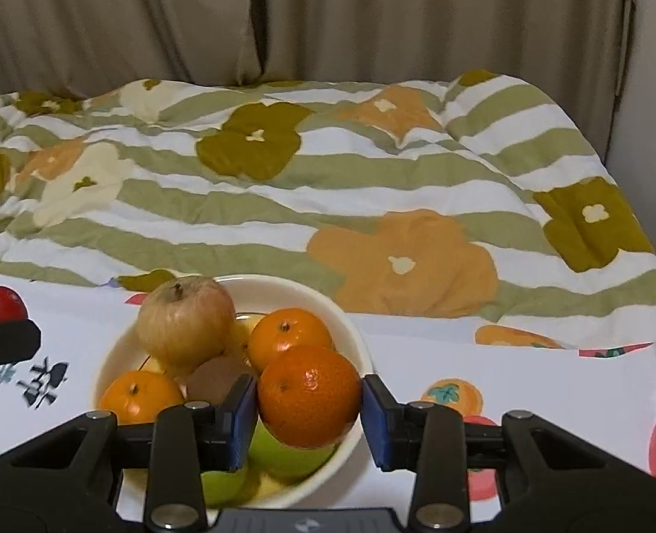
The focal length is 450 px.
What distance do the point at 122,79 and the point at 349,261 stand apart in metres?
1.153

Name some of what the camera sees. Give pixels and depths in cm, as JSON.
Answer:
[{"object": "striped flowered quilt", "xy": [299, 196], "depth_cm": 80.6}, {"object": "brown kiwi", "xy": [211, 378], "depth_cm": 27.2}, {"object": "mandarin", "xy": [309, 395], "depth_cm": 12.5}, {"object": "pale apple", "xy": [185, 319], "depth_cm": 29.2}]

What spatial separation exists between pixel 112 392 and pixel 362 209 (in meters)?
0.566

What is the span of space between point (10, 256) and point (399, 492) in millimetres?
894

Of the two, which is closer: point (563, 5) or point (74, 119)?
point (563, 5)

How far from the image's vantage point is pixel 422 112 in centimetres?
103.4

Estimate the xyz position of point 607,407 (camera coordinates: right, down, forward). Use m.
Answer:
(0.216, 0.106, 0.286)

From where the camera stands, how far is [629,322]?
19.70 inches

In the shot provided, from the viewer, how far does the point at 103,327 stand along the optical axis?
37.6cm

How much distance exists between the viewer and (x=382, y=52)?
1.184m

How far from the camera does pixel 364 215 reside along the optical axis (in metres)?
0.753

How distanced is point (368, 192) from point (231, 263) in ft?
0.872

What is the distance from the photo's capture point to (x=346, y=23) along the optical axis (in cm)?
112.9

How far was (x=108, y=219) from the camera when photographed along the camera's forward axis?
31.68 inches

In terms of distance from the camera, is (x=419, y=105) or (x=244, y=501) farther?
(x=419, y=105)

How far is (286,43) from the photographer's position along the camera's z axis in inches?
45.00

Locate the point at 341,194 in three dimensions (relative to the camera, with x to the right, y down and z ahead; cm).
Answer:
(2.4, -12.6, 78.5)

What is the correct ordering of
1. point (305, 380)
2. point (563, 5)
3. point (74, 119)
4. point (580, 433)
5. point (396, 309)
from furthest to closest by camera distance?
1. point (74, 119)
2. point (563, 5)
3. point (396, 309)
4. point (580, 433)
5. point (305, 380)
